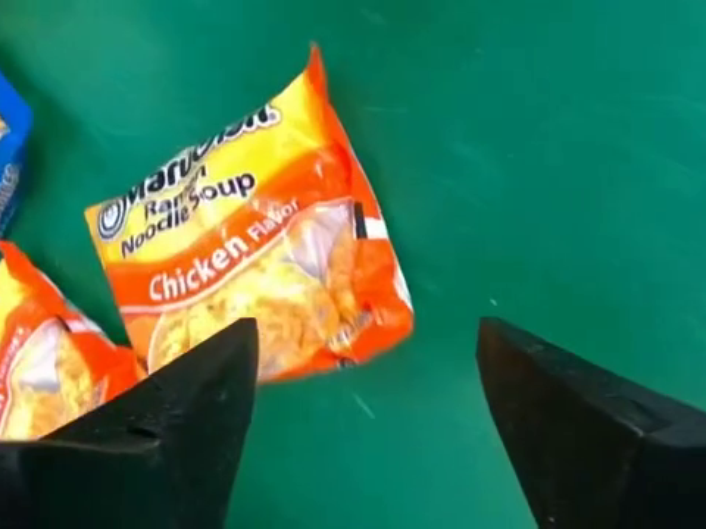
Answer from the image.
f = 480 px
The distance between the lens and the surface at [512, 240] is one hundred eighty-two millimetres.
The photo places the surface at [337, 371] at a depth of two hundred five millimetres.
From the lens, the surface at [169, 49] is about two hundred twenty-seven millimetres away.
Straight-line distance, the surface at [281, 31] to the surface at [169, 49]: sixty-one millimetres.
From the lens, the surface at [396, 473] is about one hundred ninety-eight millimetres away.
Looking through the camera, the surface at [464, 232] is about one hundred eighty-seven millimetres away.
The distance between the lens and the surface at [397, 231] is one hundred ninety-five millimetres.
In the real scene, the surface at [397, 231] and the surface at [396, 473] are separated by one hundred millimetres, point to point.
